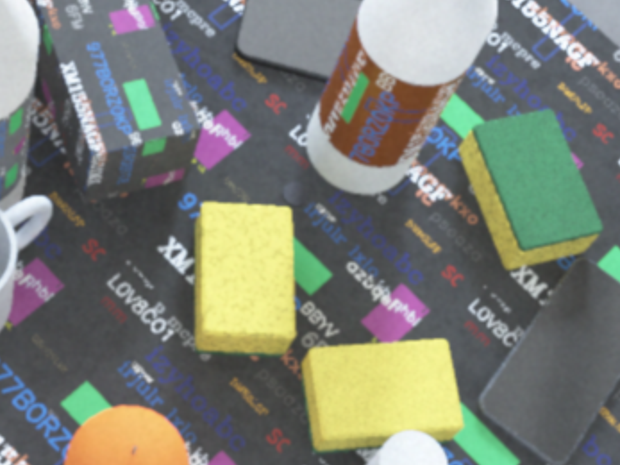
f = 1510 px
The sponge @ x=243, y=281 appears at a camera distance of 94.9 cm.
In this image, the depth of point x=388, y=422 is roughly 93.6 cm.
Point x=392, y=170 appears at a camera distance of 101.1 cm.
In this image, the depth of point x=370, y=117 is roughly 94.7 cm.
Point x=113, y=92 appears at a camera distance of 94.8 cm.
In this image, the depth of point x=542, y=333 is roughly 101.2 cm.
